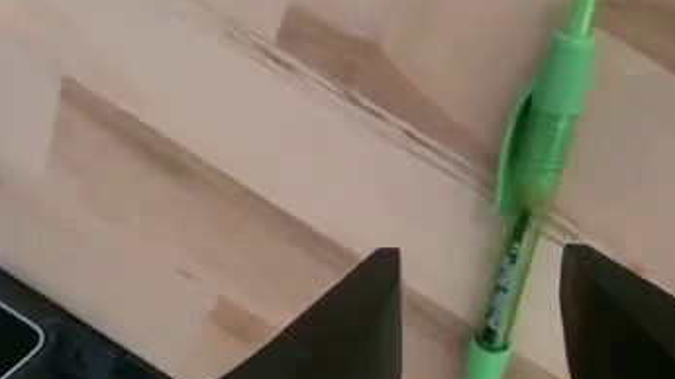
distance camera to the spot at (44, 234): 23.5 cm
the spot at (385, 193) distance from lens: 17.1 cm
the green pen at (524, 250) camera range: 15.6 cm
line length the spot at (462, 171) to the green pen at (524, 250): 2.5 cm
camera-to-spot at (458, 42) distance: 14.4 cm
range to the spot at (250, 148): 18.2 cm
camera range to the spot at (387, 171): 16.7 cm
